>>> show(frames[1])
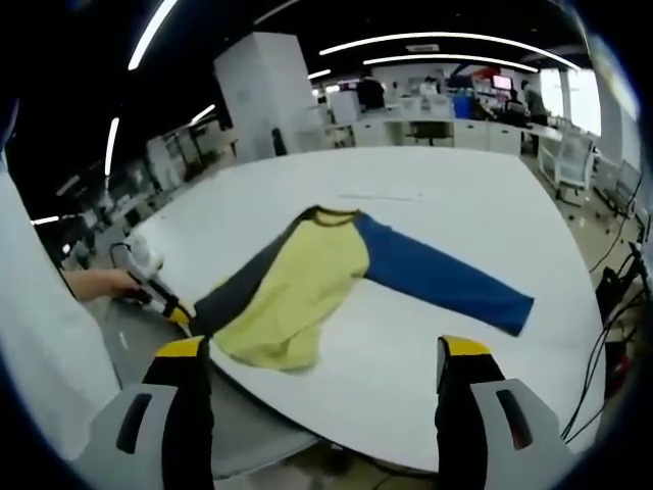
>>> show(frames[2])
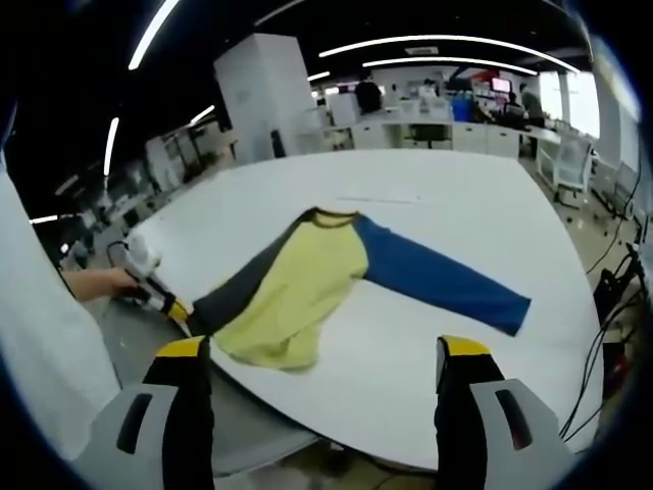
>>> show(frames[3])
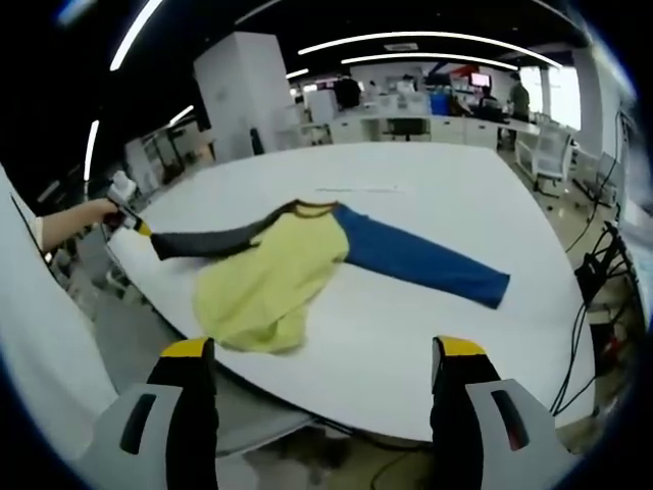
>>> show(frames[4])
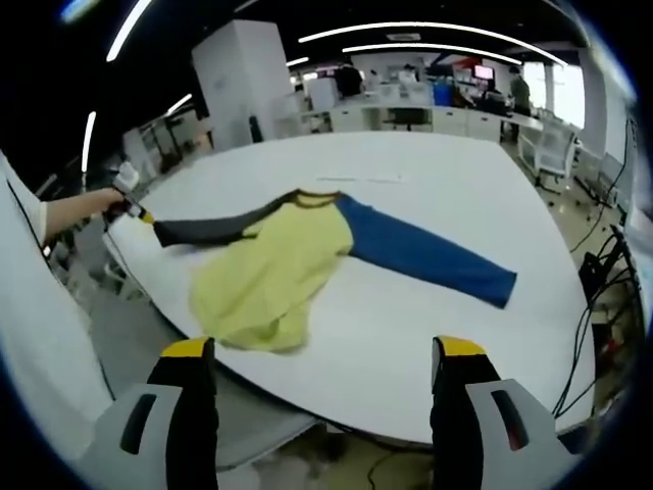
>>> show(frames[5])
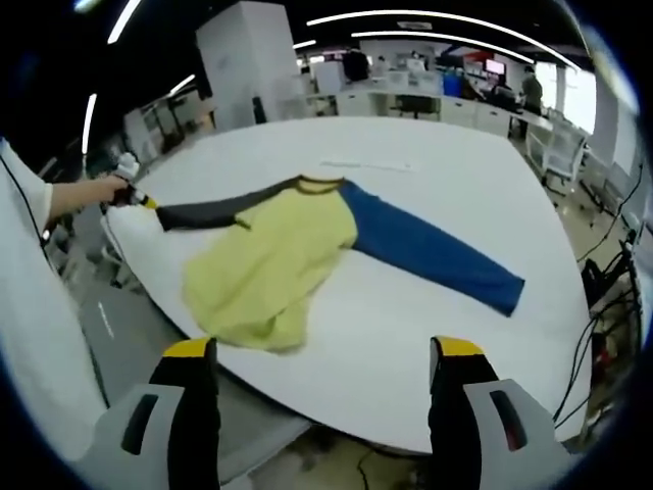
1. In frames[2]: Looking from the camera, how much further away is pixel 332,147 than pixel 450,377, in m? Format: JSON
{"estimate_m": 3.107}
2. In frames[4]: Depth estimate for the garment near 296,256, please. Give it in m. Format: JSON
{"estimate_m": 0.402}
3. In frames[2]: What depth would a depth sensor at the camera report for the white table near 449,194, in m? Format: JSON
{"estimate_m": 0.562}
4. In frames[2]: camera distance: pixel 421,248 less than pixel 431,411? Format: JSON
{"estimate": false}
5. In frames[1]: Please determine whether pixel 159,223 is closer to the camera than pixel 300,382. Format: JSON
{"estimate": false}
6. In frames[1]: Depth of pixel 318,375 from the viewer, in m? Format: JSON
{"estimate_m": 0.262}
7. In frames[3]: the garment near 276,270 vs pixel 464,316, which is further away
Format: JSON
{"estimate": "garment near 276,270"}
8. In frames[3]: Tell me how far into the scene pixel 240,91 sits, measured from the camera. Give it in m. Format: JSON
{"estimate_m": 2.311}
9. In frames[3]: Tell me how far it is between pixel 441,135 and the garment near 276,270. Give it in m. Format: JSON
{"estimate_m": 2.328}
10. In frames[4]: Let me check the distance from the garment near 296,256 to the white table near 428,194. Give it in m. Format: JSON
{"estimate_m": 0.368}
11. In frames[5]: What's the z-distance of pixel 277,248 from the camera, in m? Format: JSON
{"estimate_m": 0.388}
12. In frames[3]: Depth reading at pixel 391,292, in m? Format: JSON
{"estimate_m": 0.336}
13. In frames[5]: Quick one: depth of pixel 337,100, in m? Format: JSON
{"estimate_m": 2.072}
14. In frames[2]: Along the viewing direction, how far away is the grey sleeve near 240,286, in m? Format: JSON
{"estimate_m": 0.438}
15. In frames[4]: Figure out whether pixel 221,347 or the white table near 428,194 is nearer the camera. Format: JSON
{"estimate": "pixel 221,347"}
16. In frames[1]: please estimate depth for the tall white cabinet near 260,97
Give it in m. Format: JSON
{"estimate_m": 2.463}
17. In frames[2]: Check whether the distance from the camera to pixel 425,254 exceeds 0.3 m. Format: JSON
{"estimate": true}
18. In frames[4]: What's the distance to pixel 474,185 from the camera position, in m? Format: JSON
{"estimate_m": 0.498}
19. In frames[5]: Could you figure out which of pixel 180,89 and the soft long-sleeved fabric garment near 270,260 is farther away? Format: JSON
{"estimate": "pixel 180,89"}
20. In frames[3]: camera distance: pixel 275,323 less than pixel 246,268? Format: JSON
{"estimate": true}
